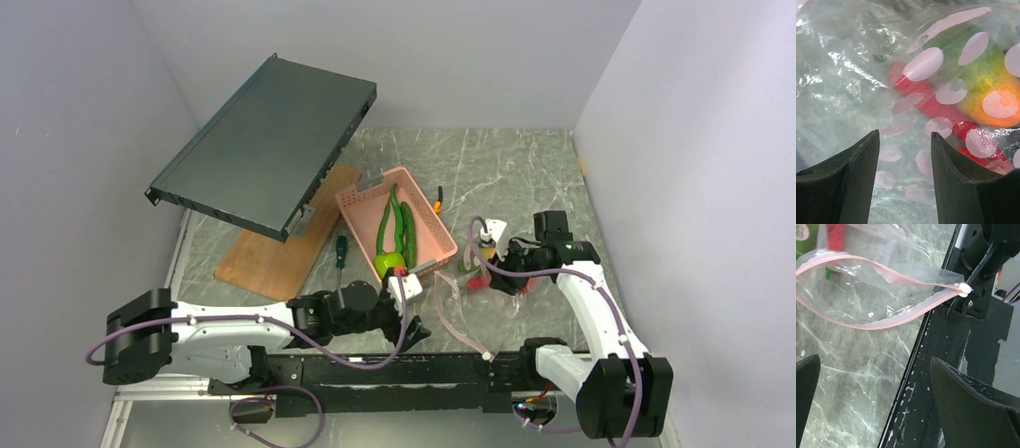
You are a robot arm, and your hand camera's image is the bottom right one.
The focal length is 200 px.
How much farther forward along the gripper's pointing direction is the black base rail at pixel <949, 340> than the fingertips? 10.4 centimetres.
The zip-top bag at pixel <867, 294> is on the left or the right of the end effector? Left.
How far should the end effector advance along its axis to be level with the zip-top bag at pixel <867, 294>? 16.0 centimetres.
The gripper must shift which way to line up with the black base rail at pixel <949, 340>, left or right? Right.
